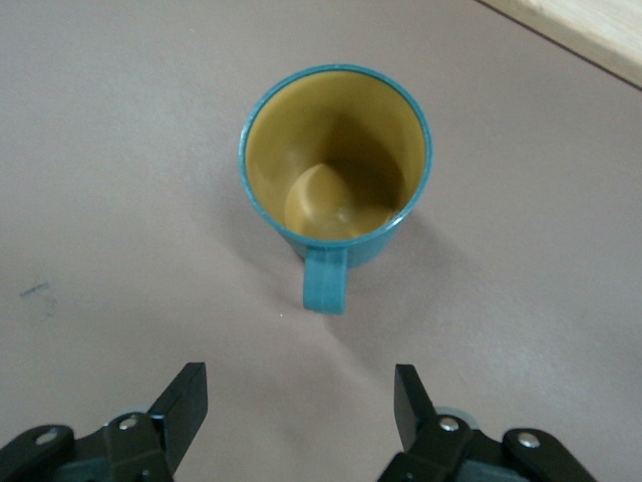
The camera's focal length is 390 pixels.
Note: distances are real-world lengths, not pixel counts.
line length pixel column 219, row 77 to pixel column 558, row 45 = 10 in
depth at pixel column 558, row 45 = 11 in
range pixel column 625, row 99 to pixel column 374, row 108 = 8 in
camera-nearest of pixel column 378, row 323 and pixel column 507, row 20 = pixel column 378, row 323
d(pixel column 378, row 323, pixel column 507, row 20) = 9 in
